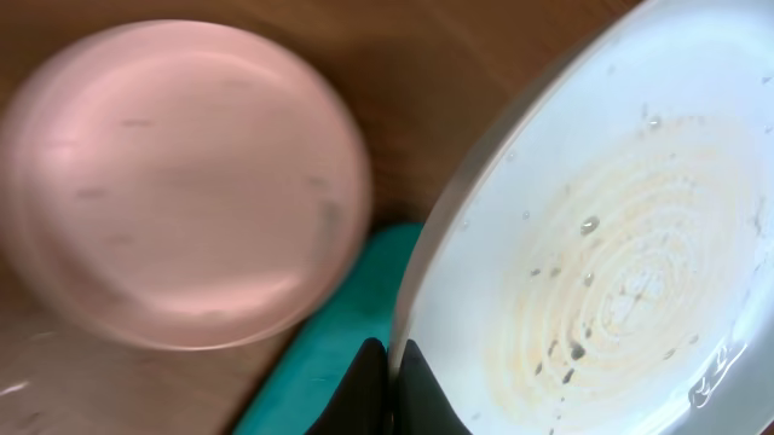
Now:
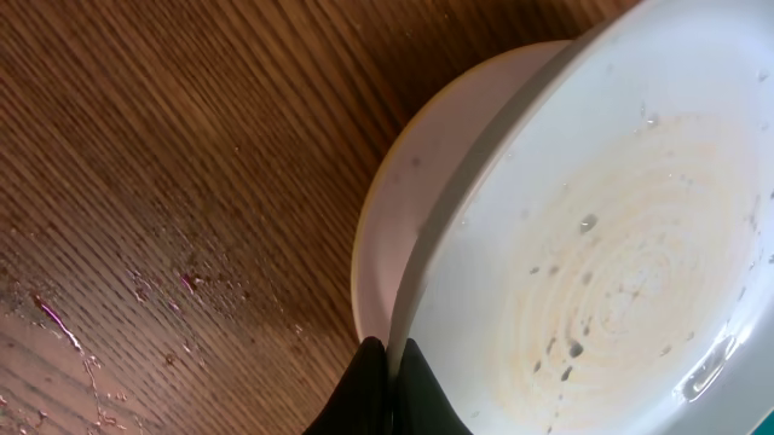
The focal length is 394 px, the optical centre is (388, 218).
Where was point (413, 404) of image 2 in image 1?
on the gripper
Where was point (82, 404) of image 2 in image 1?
out of view
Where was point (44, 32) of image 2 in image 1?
out of view
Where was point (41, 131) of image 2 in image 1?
out of view
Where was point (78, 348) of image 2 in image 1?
out of view
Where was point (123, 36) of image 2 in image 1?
out of view
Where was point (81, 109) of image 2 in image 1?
out of view
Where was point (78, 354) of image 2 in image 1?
out of view
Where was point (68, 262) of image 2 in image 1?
out of view
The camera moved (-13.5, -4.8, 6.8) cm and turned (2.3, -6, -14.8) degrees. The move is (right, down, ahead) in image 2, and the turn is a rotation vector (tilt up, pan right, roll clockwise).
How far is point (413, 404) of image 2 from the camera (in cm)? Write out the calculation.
Match in image 1: it moves with the camera, so can't triangulate
Depth by eye ≈ 6.3 cm
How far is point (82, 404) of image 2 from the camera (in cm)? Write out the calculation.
Match in image 1: out of view, so can't triangulate
Depth by eye ≈ 15.2 cm
